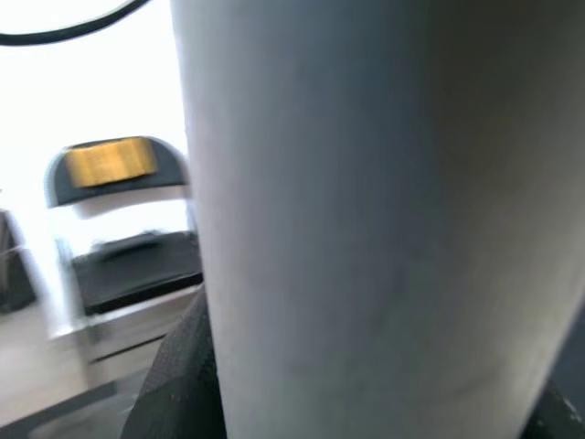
How much distance lies between pixel (97, 401) and pixel (255, 298), point to point? Report lengths in metres. Just the number.
0.227
How much distance lies between pixel (404, 168) and pixel (55, 412), point to point? Report lengths in metres. Just the number.
0.264
How much distance lies between pixel (298, 308) and pixel (226, 30), point to point? Report lengths in metres. Just the number.
0.038
